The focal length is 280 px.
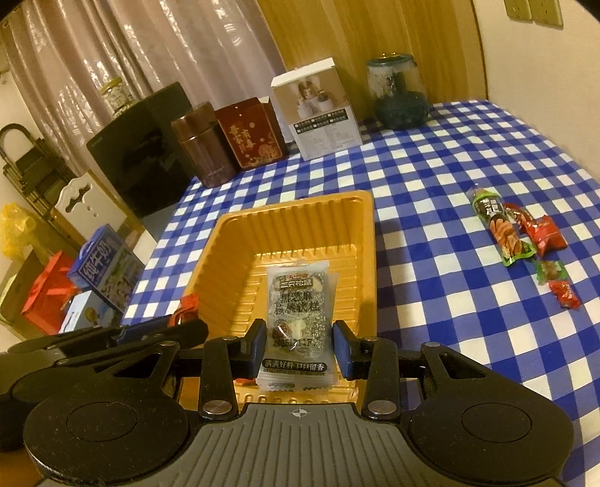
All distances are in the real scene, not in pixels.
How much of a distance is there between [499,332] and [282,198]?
16.02 inches

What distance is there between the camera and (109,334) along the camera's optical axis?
162 millimetres

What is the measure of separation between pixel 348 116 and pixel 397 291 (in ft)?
1.23

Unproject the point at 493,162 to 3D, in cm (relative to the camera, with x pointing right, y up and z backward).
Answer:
(32.8, 16.4, -36.9)

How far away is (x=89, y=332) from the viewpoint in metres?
0.15

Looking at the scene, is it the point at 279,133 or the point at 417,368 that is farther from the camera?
the point at 279,133

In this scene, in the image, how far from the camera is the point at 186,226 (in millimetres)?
555

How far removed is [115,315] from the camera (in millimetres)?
767

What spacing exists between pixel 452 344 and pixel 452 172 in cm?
29.2

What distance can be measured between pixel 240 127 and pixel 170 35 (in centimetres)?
114.8

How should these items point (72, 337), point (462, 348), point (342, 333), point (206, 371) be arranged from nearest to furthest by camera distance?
point (206, 371) → point (342, 333) → point (72, 337) → point (462, 348)

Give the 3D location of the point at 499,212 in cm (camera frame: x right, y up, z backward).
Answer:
(24.6, 5.7, -27.6)

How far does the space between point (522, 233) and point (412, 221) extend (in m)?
0.15

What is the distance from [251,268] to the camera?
1.301ft

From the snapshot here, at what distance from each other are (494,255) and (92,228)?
1.53m

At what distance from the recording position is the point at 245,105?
514mm

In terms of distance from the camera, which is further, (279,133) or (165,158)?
(165,158)

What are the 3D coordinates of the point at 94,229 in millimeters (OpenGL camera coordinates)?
(-1027, 150, -1134)

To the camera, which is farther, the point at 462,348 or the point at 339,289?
the point at 339,289

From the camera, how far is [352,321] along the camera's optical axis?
0.28 metres

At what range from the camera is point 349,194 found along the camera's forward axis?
0.33 metres

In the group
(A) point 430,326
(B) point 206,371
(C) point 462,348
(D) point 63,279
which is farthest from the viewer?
(D) point 63,279

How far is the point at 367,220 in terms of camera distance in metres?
0.29
